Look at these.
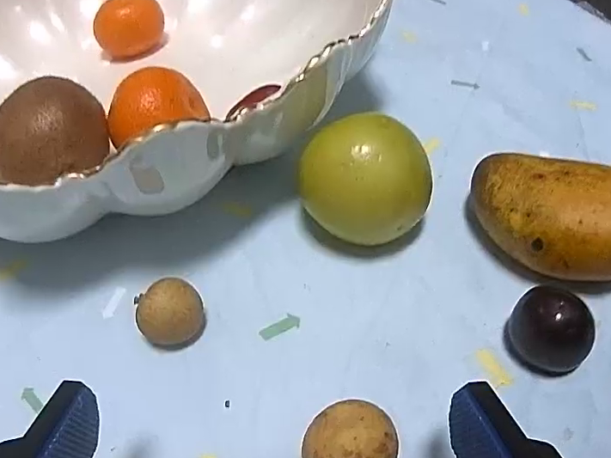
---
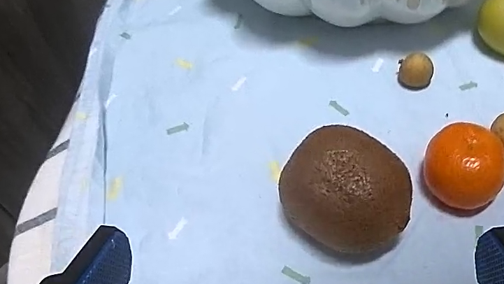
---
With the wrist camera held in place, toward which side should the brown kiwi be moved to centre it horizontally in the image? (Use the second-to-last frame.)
right

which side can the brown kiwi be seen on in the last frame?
right

